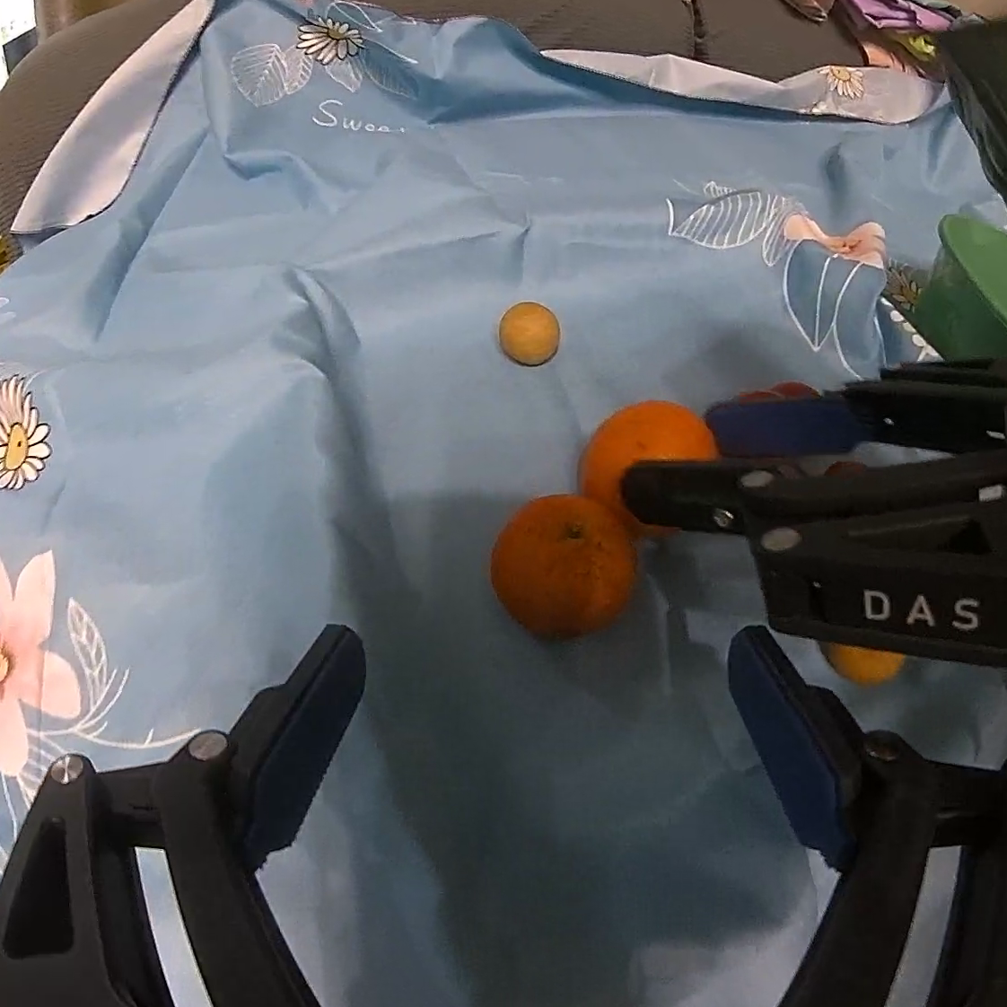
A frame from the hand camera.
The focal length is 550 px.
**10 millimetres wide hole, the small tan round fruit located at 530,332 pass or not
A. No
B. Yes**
A

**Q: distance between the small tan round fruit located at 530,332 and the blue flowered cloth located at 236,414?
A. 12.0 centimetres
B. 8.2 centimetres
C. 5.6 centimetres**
A

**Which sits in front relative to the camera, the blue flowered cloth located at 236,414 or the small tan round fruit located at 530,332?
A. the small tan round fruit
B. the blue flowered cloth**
B

